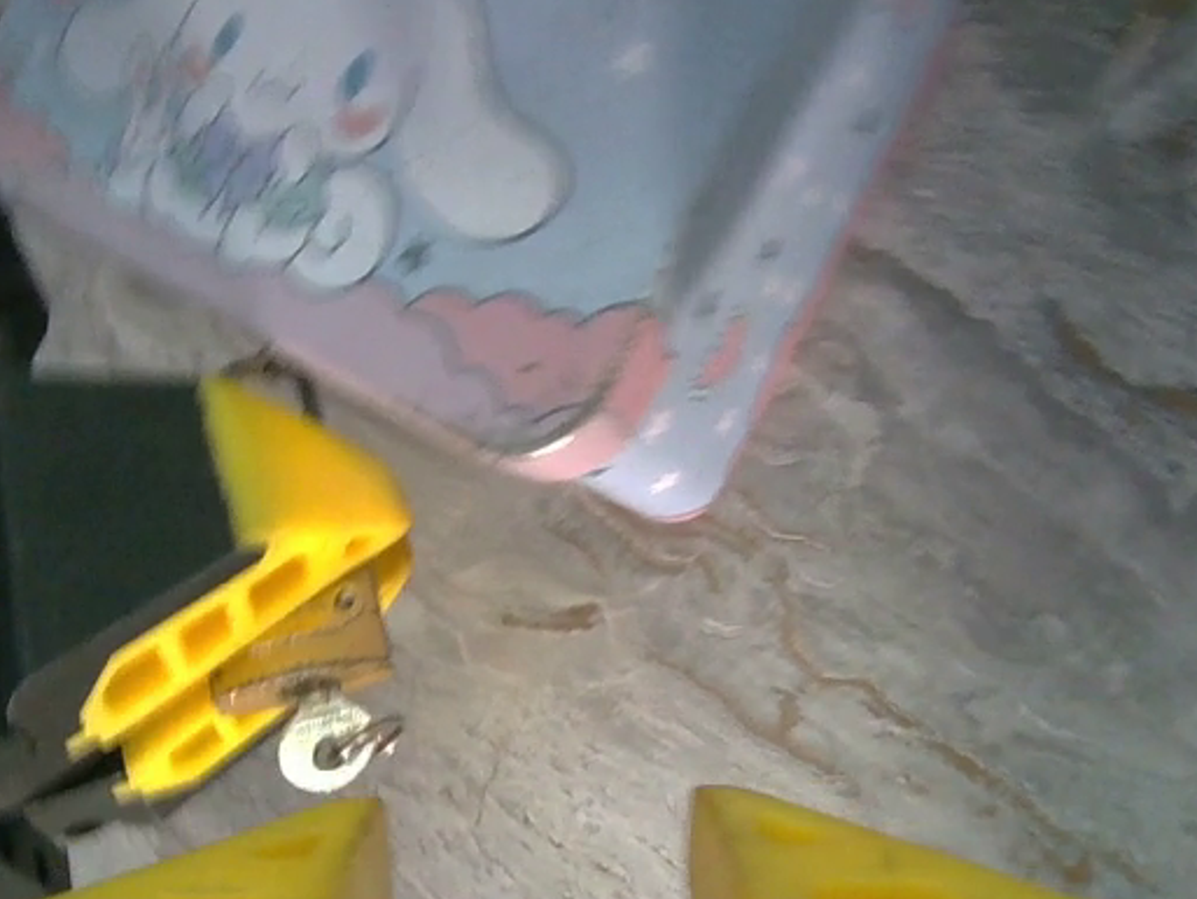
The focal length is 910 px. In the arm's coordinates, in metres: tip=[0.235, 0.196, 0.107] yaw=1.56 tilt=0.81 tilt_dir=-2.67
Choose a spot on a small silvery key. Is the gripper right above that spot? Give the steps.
Small silvery key: pixel (323, 753)
Going straight down, the gripper lands at: (750, 784)
Error right in the image ~ -0.072 m
Error up in the image ~ 0.007 m
Image right, in the arm's axes = (cos(yaw), sin(yaw)) = (cos(1.56), sin(1.56)) = (0.011, 1.000)
Image up, in the arm's axes = (-sin(yaw), cos(yaw)) = (-1.000, 0.011)
Move = error right * image right + error up * image up = -0.072 * (0.011, 1.000) + 0.007 * (-1.000, 0.011) = (-0.008, -0.072) m
New position = tip + move = (0.235, 0.196) + (-0.008, -0.072) = (0.227, 0.124) m
Length of the move = sqrt((-0.008)**2 + (-0.072)**2) = 0.072 m
Lined up (within 0.02 m)? 0.072 >= 0.02, so no
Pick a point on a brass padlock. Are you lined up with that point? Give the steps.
Brass padlock: pixel (306, 643)
Going straight down, the gripper lands at: (750, 784)
Error right in the image ~ -0.057 m
Error up in the image ~ 0.024 m
Image right, in the arm's axes = (cos(yaw), sin(yaw)) = (cos(1.56), sin(1.56)) = (0.011, 1.000)
Image up, in the arm's axes = (-sin(yaw), cos(yaw)) = (-1.000, 0.011)
Move = error right * image right + error up * image up = -0.057 * (0.011, 1.000) + 0.024 * (-1.000, 0.011) = (-0.025, -0.057) m
New position = tip + move = (0.235, 0.196) + (-0.025, -0.057) = (0.210, 0.139) m
Length of the move = sqrt((-0.025)**2 + (-0.057)**2) = 0.062 m
Lined up (within 0.02 m)? 0.062 >= 0.02, so no
